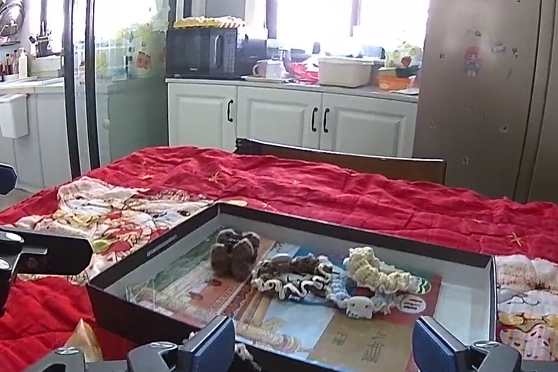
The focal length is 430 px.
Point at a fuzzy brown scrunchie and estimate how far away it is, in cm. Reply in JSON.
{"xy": [236, 251], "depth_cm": 40.2}
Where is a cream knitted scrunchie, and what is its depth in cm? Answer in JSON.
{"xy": [377, 271], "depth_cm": 37.0}
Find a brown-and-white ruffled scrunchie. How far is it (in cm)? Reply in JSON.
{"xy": [290, 280], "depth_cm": 41.0}
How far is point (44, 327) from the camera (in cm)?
31.1
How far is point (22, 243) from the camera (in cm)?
14.3
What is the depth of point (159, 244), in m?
0.407
